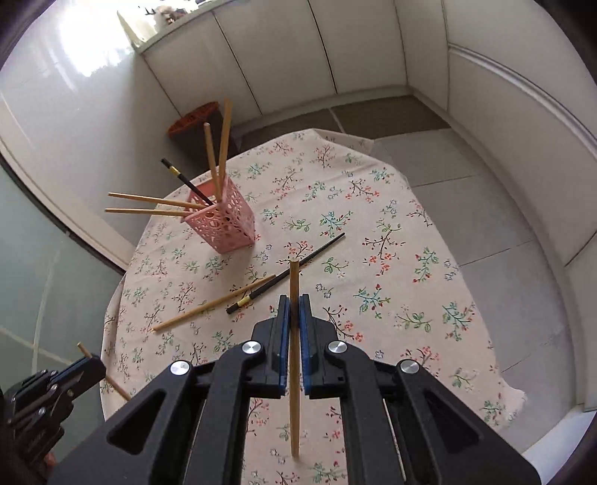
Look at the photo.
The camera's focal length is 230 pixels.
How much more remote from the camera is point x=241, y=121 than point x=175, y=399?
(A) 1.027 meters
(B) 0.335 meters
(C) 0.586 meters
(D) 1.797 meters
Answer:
A
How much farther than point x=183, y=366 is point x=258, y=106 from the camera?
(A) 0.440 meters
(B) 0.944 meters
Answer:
B
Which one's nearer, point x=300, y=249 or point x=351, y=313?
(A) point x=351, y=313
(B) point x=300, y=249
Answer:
A
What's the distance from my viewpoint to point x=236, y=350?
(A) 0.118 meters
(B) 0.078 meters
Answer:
B
